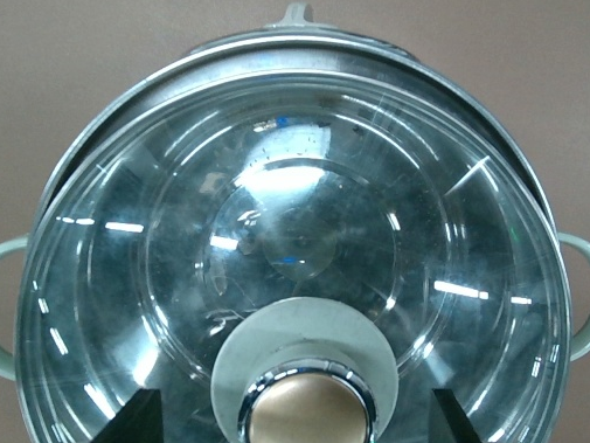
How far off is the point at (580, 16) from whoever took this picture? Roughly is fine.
Judging by eye, the point at (580, 16) is 30 centimetres from the camera.
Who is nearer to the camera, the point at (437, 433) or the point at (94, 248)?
Depth-wise, of the point at (437, 433) and the point at (94, 248), the nearer is the point at (437, 433).
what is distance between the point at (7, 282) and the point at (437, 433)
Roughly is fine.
The straight-line distance between the point at (7, 282) and the point at (437, 433) is 32 centimetres.
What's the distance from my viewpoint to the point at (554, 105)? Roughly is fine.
In camera coordinates, the point at (554, 105) has a depth of 31 centimetres.
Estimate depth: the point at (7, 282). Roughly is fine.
The depth of the point at (7, 282) is 33 centimetres.
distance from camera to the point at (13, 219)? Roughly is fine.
The z-distance from the camera to the point at (13, 219) is 33 centimetres.
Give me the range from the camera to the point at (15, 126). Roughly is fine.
Relative to the camera, the point at (15, 126) sits at a depth of 31 centimetres.
